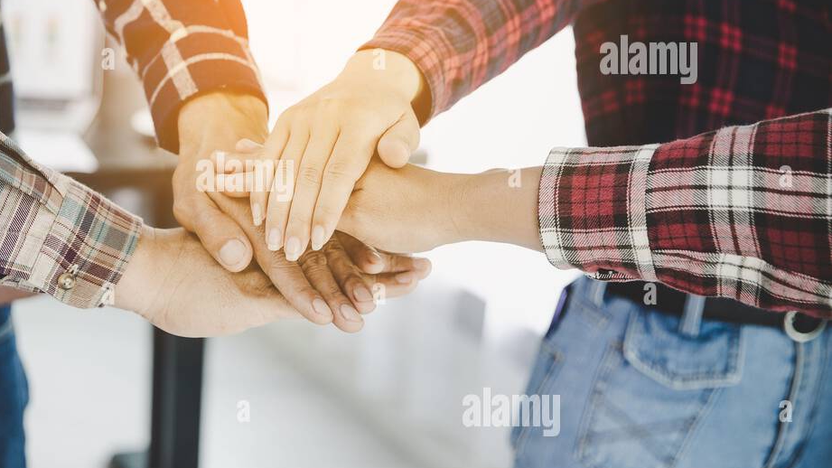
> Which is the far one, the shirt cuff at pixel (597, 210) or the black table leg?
I'd go with the black table leg.
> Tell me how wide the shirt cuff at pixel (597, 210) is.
Just about 11 cm.
